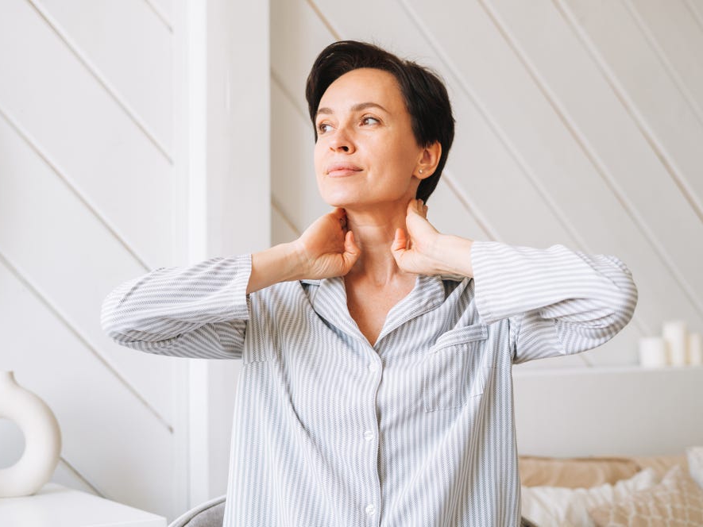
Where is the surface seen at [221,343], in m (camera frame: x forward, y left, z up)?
(1.44, 0.23, -0.14)

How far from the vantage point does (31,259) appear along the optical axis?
201cm

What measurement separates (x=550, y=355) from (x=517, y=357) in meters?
0.06

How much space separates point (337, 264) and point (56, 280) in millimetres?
916

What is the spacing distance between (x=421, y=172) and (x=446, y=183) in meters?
1.03

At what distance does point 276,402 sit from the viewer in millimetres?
1410

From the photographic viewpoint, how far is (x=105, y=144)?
211 cm

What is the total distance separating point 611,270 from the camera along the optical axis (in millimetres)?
1258

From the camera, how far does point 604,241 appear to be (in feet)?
8.92

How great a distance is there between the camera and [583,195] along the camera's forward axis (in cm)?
271

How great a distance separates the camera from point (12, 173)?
6.56ft

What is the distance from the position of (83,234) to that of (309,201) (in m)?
0.61

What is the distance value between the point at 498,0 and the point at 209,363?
1.45m

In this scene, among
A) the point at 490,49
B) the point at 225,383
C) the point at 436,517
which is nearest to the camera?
the point at 436,517

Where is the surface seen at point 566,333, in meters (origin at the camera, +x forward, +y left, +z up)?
(1.34, -0.34, -0.11)

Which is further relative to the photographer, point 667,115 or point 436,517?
point 667,115

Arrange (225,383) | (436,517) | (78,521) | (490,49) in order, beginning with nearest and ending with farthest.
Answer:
(436,517), (78,521), (225,383), (490,49)

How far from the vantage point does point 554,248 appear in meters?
1.32

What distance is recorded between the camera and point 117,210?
2.11 meters

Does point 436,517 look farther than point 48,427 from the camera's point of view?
No

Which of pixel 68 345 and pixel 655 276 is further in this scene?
pixel 655 276

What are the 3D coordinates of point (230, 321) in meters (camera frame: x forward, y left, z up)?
(1.43, 0.21, -0.10)

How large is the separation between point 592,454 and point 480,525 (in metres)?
1.29
